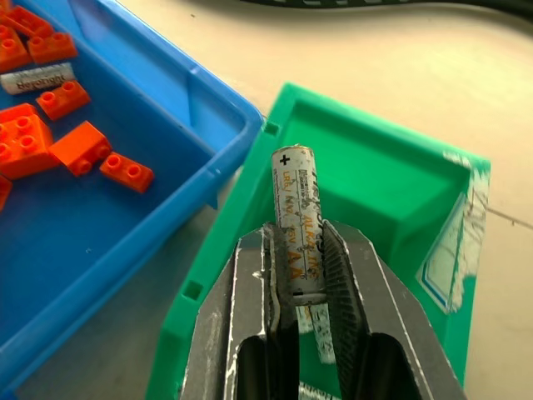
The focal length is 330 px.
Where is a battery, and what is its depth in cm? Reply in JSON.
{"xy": [37, 81], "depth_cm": 22.8}
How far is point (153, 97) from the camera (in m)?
0.240
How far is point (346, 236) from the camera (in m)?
0.081
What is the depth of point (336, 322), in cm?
7.4
